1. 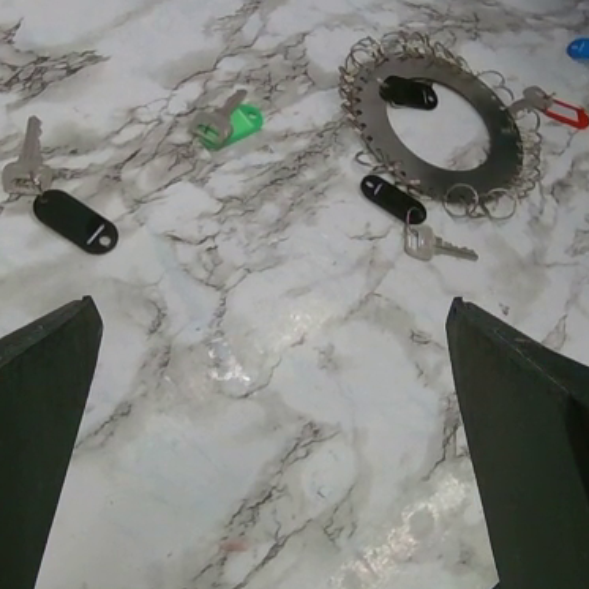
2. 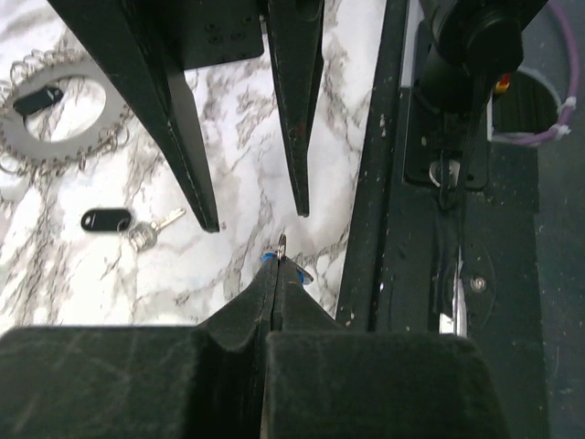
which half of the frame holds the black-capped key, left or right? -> Left
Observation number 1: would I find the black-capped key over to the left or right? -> Left
